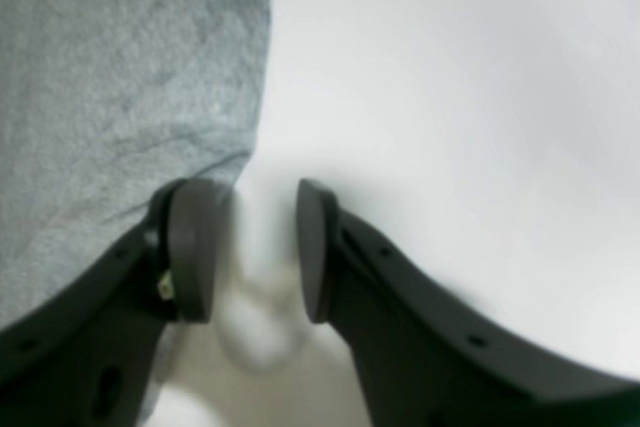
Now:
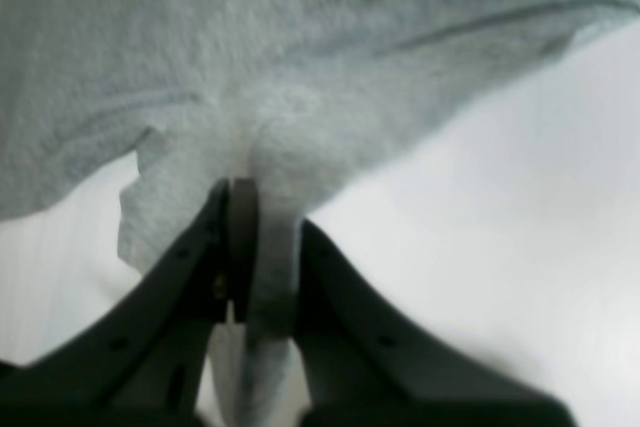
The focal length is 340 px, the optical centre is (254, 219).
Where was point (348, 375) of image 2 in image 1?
on the gripper
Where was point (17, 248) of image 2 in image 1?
out of view
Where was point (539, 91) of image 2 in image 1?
hidden
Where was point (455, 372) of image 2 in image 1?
on the gripper
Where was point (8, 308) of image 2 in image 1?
out of view
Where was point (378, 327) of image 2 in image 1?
on the gripper
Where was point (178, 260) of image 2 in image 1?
on the gripper
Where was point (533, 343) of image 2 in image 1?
out of view
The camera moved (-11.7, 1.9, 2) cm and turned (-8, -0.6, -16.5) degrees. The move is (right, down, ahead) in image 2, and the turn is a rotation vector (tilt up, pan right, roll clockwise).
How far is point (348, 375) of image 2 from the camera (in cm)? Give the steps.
Same point in image 1: it moves with the camera, so can't triangulate
Estimated depth ≈ 6.3 cm
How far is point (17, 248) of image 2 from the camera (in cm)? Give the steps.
Same point in image 1: out of view, so can't triangulate
Estimated depth ≈ 26.6 cm
